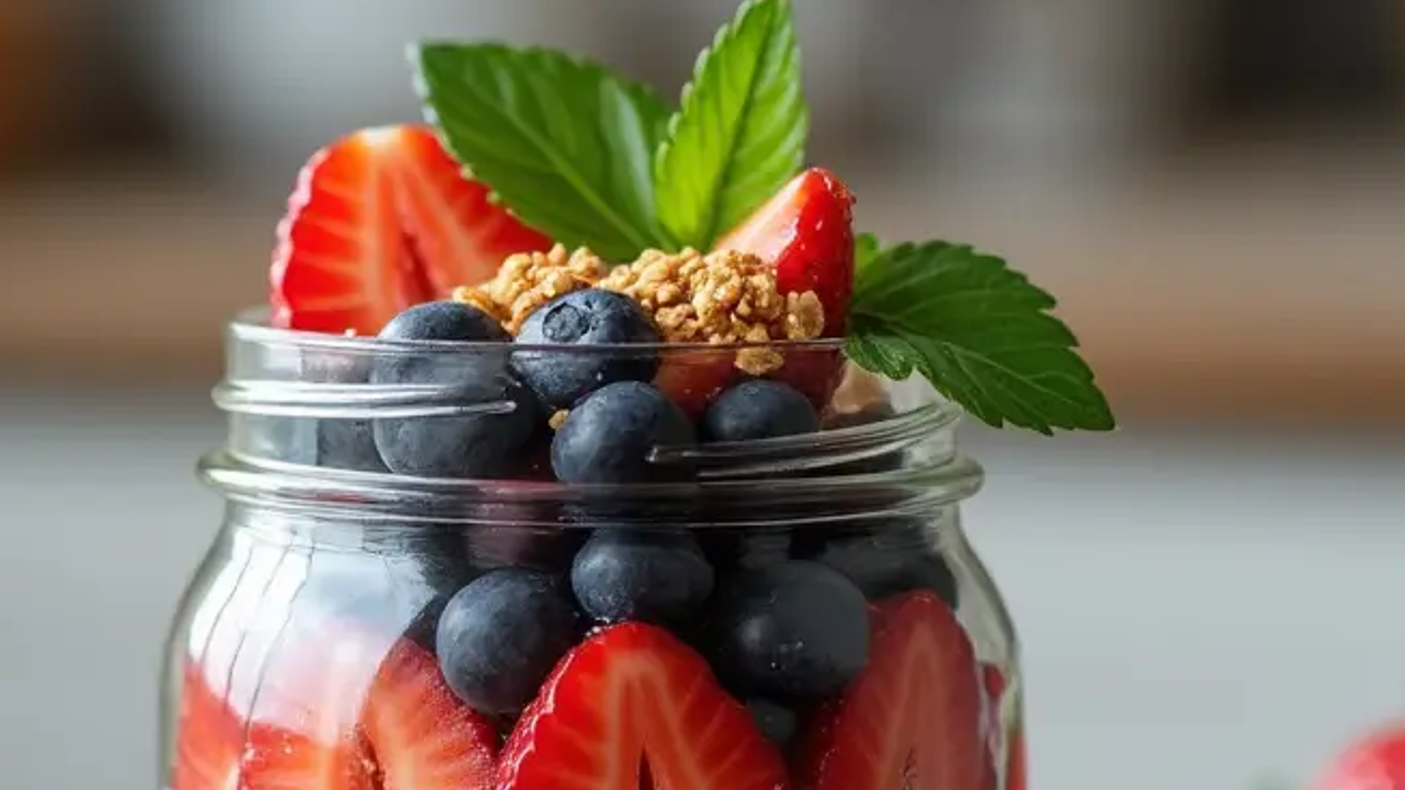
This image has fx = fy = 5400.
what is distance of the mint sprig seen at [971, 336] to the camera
57 cm.
